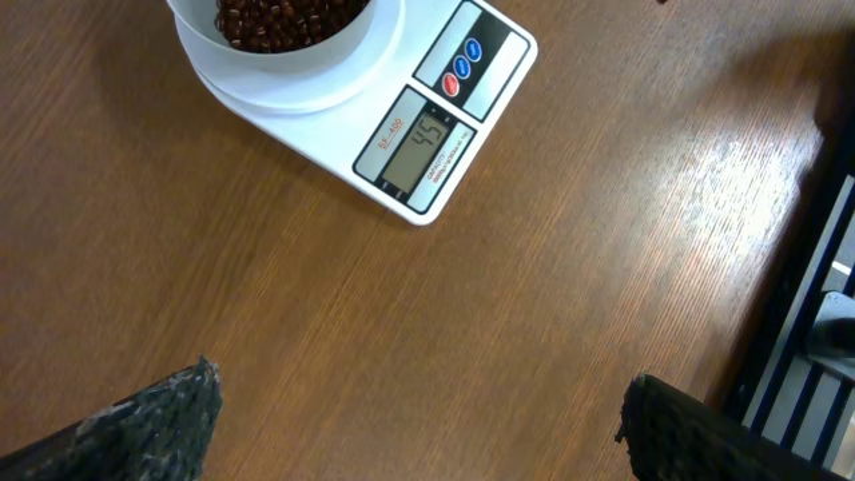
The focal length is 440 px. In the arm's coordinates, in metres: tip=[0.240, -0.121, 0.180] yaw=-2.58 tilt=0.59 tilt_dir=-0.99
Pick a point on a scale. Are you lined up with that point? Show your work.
Scale: pixel (390, 115)
Where the gripper would land: (428, 331)
Offset right in the picture ≈ -0.026 m
Offset up in the picture ≈ 0.137 m
Picture right, in the arm's axes = (cos(yaw), sin(yaw)) = (cos(-2.58), sin(-2.58)) = (-0.846, -0.533)
Picture up, in the arm's axes = (-sin(yaw), cos(yaw)) = (0.533, -0.846)
Move = offset right × picture right + offset up × picture up = -0.026 × (-0.846, -0.533) + 0.137 × (0.533, -0.846) = (0.095, -0.102) m
Goal = tip + move = (0.240, -0.121) + (0.095, -0.102) = (0.335, -0.223) m
Distance to move = √(0.095² + (-0.102)²) = 0.139 m
Lined up (within 0.02 m)? 0.139 ≥ 0.02, so no
